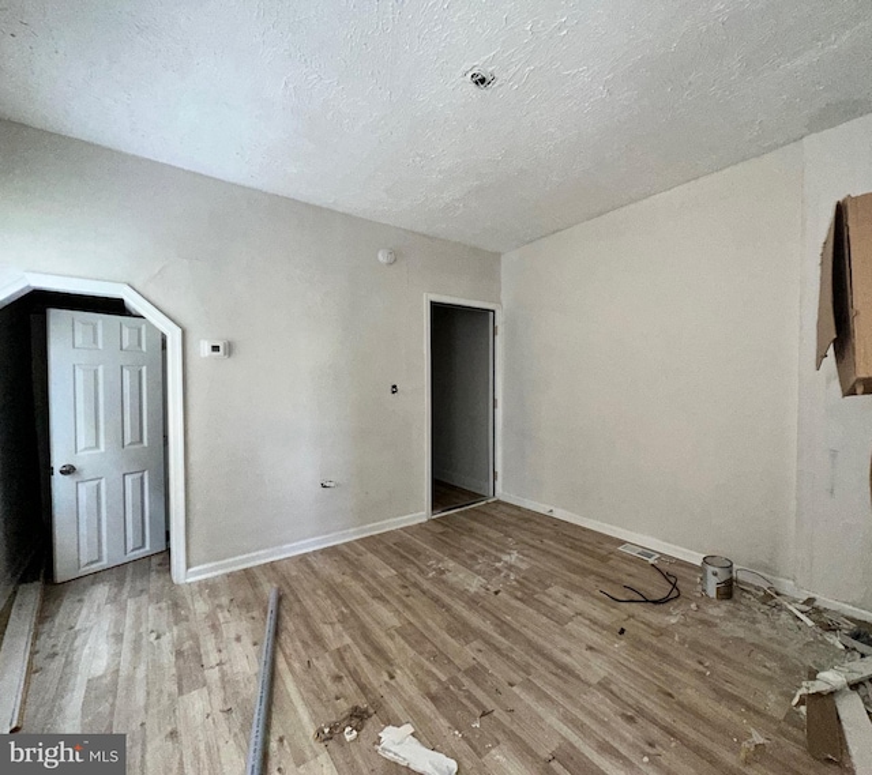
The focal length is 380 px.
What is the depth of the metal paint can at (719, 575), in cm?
235.9
